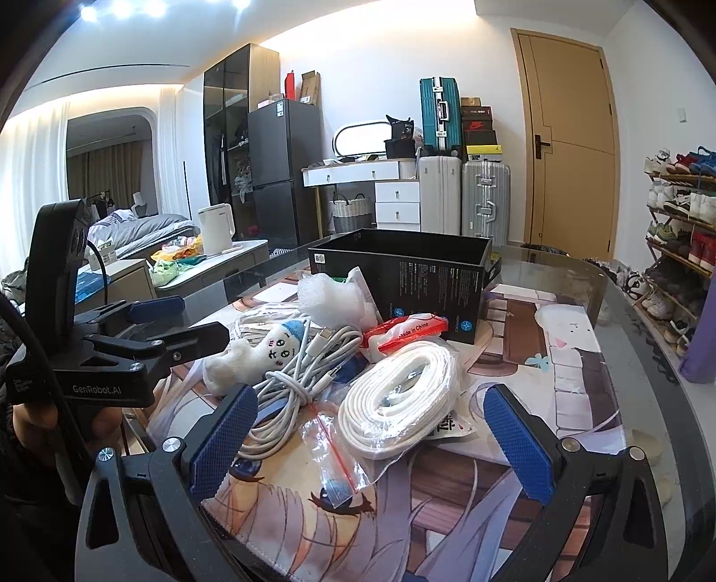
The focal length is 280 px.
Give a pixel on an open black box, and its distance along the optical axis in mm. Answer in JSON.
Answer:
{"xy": [420, 273], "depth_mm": 232}

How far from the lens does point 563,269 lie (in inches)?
19.63

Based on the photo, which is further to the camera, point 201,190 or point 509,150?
point 201,190

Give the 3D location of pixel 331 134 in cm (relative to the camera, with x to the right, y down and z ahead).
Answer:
(-38.3, -169.4, 223.6)

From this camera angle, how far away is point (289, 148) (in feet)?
6.49

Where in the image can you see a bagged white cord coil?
(398, 398)

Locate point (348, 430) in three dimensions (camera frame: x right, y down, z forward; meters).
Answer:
(-0.013, 0.068, 0.145)

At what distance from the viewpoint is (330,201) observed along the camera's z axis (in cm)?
216.2

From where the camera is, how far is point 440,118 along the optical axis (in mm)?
1542

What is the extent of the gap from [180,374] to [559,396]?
1.061 ft

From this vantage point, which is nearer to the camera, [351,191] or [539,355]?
[539,355]

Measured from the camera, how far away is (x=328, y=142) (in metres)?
2.28

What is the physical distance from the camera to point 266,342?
194 mm

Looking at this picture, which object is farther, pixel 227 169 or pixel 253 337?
pixel 227 169

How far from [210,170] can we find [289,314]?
10.542ft

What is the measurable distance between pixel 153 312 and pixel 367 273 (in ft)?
0.66

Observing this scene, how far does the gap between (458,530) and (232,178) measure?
3.17m

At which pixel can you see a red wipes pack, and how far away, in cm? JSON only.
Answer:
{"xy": [405, 329], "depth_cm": 19.4}

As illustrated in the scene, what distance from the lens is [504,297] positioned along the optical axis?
0.32m

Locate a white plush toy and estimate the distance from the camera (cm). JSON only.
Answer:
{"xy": [268, 349], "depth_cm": 19.1}

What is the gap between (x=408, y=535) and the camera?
96mm
